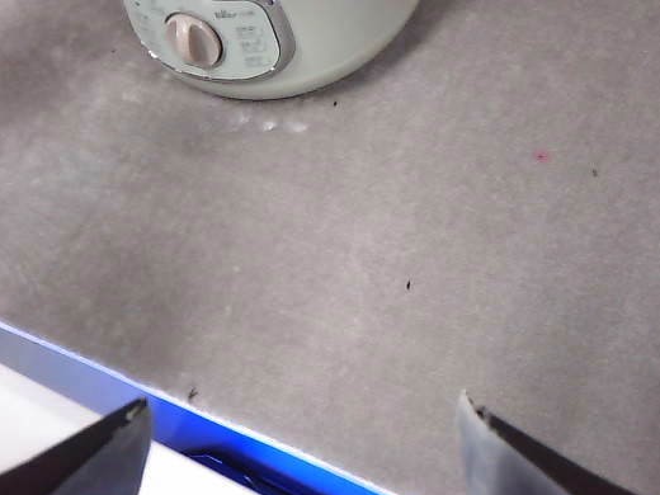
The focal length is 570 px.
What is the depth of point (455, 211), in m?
0.395
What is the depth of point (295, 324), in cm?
38.5
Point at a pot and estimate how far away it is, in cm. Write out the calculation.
Location: (329, 38)
Opposite edges: (145, 50), (382, 50)
Size in pixels = 382 - 145 = 237 px
Physical size: about 17.4 cm
Depth = focal length * physical size / size in pixels = 570 * 17.4 / 237 = 41.8 cm
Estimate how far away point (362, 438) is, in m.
0.351
